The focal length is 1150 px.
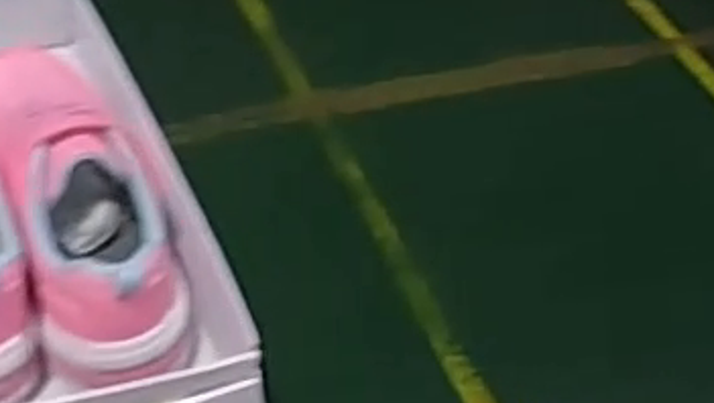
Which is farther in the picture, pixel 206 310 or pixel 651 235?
pixel 651 235

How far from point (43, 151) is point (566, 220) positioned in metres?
0.67

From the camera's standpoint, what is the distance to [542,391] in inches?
46.02

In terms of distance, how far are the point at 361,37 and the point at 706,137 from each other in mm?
530

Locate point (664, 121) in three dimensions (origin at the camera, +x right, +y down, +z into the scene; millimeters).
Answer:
(279, -73, 1041)

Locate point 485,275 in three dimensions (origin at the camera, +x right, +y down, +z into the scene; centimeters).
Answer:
(13.5, 7.8, 120.1)

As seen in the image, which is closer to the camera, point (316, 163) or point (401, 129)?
point (316, 163)

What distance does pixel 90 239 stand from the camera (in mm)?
620

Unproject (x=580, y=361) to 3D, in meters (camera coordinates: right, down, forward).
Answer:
(0.224, 0.160, 1.137)

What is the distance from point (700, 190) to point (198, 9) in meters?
0.51

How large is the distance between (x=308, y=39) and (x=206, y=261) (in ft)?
2.81

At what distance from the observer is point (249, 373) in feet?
1.97

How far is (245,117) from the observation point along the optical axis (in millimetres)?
905

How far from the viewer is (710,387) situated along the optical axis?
103.2cm

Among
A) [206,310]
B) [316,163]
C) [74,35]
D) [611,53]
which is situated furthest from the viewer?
[611,53]

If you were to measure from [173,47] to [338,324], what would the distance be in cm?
44.6

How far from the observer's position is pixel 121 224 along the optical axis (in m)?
0.62

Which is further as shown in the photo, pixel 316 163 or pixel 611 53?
pixel 611 53

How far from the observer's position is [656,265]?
1067 millimetres

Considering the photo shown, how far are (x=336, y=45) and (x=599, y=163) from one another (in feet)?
1.47

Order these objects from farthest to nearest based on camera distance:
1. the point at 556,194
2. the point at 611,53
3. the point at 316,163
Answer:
the point at 556,194
the point at 611,53
the point at 316,163

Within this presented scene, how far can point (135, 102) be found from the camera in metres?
0.69

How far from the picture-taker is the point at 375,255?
0.81 m
